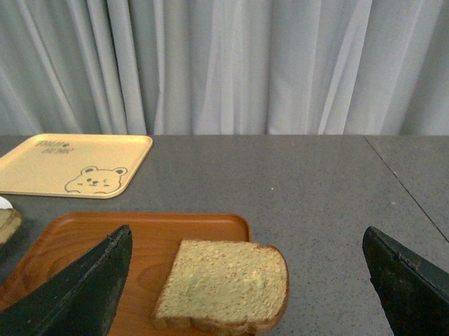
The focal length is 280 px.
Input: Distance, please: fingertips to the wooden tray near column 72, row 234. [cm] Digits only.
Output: 40.6
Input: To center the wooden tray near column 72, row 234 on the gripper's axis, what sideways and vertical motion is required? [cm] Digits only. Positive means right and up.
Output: (-23.9, -22.3)
